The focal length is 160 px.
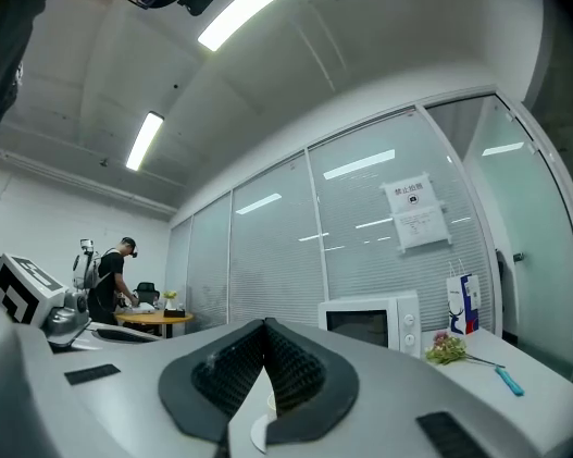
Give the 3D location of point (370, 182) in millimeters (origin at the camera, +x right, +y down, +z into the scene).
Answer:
(612, -341, 1141)

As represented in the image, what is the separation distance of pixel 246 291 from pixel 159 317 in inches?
43.51

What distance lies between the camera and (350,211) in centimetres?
116.8

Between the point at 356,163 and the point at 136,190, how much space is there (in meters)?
3.890

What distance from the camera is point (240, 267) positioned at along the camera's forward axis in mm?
1596

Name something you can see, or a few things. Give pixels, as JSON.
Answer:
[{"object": "saucer", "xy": [257, 431]}]

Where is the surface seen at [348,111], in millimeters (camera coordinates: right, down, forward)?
(622, -1132, 1396)

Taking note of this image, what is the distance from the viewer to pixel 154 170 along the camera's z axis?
286.5cm

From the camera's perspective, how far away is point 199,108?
201.4cm

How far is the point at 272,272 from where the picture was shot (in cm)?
138.0

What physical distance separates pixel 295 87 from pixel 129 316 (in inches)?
137.97

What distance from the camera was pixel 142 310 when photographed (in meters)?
1.399

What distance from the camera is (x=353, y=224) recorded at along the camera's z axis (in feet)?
3.713

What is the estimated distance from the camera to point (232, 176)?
83.91 inches

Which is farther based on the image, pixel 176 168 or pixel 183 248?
pixel 176 168

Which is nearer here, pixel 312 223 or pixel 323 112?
pixel 312 223

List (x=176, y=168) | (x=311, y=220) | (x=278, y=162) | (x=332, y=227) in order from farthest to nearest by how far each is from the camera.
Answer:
(x=176, y=168) → (x=278, y=162) → (x=311, y=220) → (x=332, y=227)

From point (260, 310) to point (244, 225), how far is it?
2.910 feet
